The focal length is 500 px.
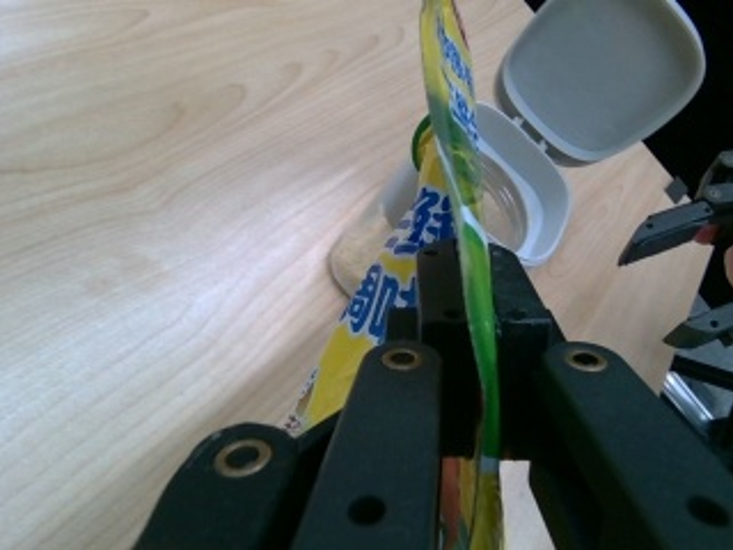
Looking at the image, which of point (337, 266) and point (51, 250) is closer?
point (51, 250)

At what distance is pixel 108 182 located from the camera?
0.808ft

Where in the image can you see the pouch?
(447, 138)

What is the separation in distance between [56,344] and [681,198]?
56.0cm

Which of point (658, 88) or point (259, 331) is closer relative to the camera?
point (658, 88)

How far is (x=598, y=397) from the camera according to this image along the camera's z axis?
63mm

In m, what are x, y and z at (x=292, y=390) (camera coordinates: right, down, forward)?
(-0.035, 0.056, 0.243)

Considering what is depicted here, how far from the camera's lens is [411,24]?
411 millimetres

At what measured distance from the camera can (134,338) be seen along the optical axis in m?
0.223

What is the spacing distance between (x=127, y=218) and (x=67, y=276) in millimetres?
37

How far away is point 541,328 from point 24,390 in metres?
0.202

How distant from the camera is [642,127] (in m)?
0.218

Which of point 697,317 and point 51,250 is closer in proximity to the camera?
point 697,317

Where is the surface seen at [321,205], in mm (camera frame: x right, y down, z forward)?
(-25, -41, 296)

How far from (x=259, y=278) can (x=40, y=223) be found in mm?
95

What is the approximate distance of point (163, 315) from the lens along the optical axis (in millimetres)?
232

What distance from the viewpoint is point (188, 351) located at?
0.230 metres

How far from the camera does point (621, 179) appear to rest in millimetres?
464
